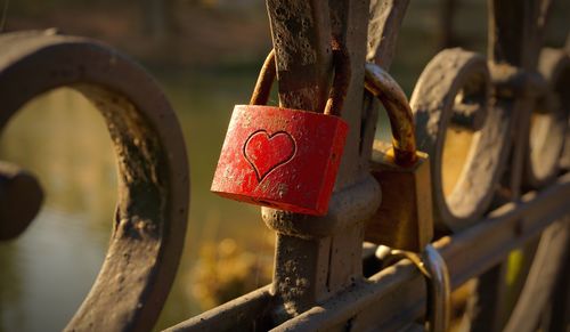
Q: Estimate the actual length of the rusty padlock at 399,173.
A. 3 inches B. 5 inches
A: A
Q: How wide do my fingers need to spread to hold the red padlock at 284,150?
A. 2 inches B. 1 inch
A: A
Q: Distance from the rusty padlock at 399,173 to the red padlock at 284,150?
A. 4 inches B. 1 inch C. 2 inches
A: A
Q: Camera distance of the padlock shackle at 393,112?
A. 17 inches B. 8 inches C. 11 inches
A: A
